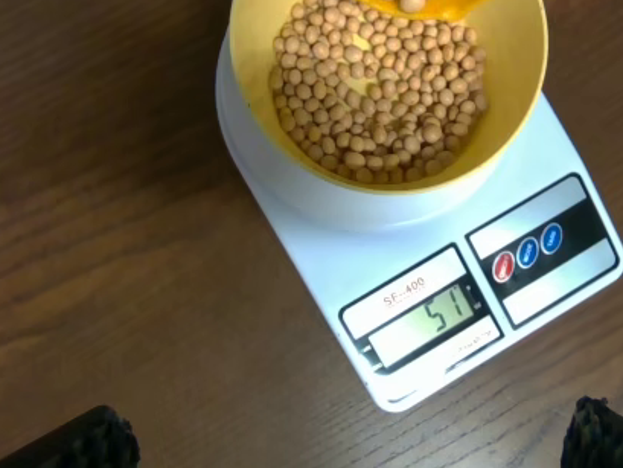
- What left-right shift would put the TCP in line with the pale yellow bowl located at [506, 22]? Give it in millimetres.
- 63 mm right
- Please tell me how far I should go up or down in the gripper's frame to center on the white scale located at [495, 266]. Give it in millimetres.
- 39 mm down
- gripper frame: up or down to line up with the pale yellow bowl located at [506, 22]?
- Up
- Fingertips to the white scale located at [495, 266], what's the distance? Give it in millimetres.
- Roughly 172 mm
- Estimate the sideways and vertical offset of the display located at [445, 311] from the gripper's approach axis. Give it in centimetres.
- 4.6 cm right, 5.9 cm down
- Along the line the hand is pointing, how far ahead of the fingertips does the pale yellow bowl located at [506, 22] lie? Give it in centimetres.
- Roughly 15.3 cm
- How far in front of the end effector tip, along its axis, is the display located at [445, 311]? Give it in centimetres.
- Roughly 14.0 cm
